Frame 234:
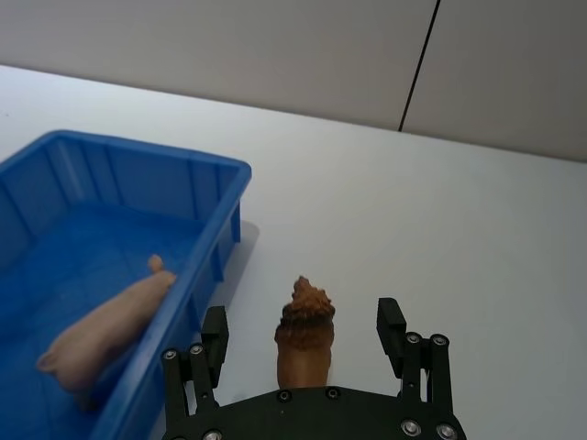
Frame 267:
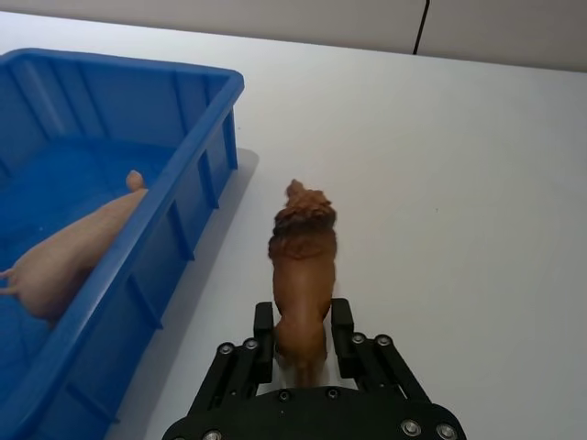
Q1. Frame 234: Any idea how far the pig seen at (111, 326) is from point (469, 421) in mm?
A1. Straight line: 226 mm.

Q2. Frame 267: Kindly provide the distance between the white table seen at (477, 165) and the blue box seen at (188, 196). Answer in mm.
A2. Somewhere around 243 mm.

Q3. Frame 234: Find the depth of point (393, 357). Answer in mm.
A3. Close to 153 mm.

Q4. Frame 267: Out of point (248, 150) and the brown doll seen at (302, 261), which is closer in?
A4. The brown doll seen at (302, 261), by the look of it.

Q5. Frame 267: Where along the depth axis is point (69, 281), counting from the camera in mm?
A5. Maybe 166 mm.

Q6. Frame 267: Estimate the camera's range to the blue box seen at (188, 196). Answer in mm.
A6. The camera is 209 mm from the blue box seen at (188, 196).

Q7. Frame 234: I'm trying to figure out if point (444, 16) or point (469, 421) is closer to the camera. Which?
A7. Looks like point (469, 421).

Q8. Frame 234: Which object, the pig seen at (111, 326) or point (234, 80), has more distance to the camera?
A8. Point (234, 80) is farther.

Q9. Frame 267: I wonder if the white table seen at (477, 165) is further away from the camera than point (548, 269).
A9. yes

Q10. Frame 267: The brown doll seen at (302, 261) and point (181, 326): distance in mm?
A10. Straight line: 84 mm.

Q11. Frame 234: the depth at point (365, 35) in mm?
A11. Somewhere near 450 mm.

